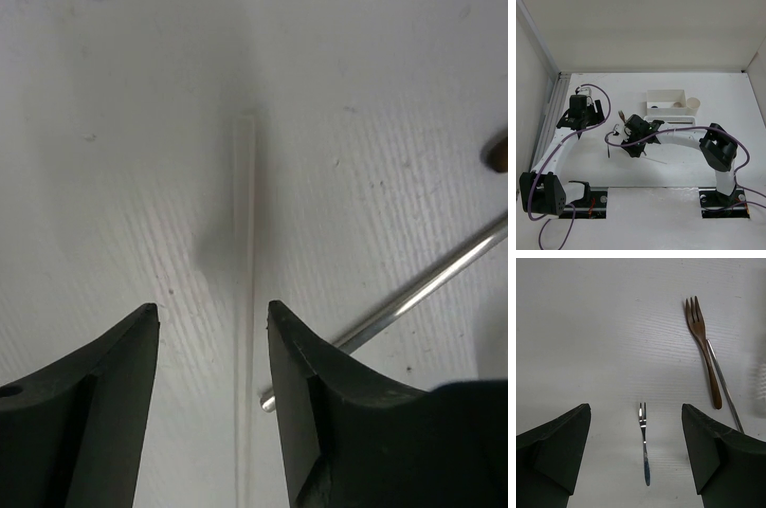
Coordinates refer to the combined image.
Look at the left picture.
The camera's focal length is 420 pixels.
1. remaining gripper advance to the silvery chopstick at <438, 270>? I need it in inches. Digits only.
0.7
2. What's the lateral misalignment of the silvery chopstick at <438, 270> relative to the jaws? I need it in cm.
right by 8.8
